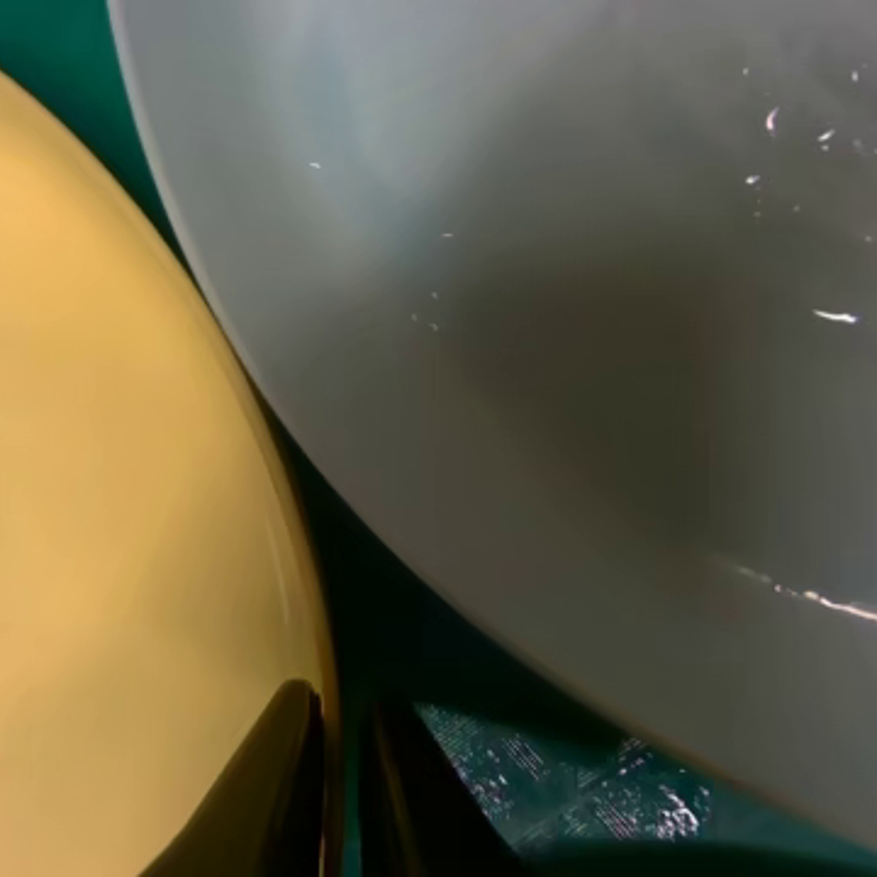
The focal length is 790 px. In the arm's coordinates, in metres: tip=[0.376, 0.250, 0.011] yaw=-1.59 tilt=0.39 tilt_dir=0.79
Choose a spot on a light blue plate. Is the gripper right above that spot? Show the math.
Light blue plate: pixel (663, 317)
Going straight down, the gripper lands at: (355, 690)
Offset right in the image ≈ 0.034 m
Offset up in the image ≈ 0.049 m
Image right, in the arm's axes = (cos(yaw), sin(yaw)) = (cos(-1.59), sin(-1.59)) = (-0.019, -1.000)
Image up, in the arm's axes = (-sin(yaw), cos(yaw)) = (1.000, -0.019)
Move = offset right × image right + offset up × image up = 0.034 × (-0.019, -1.000) + 0.049 × (1.000, -0.019) = (0.048, -0.035) m
New position = tip + move = (0.376, 0.250) + (0.048, -0.035) = (0.424, 0.215) m
Length of the move = √(0.048² + (-0.035)²) = 0.059 m
Lined up (within 0.02 m)? 0.059 ≥ 0.02, so no
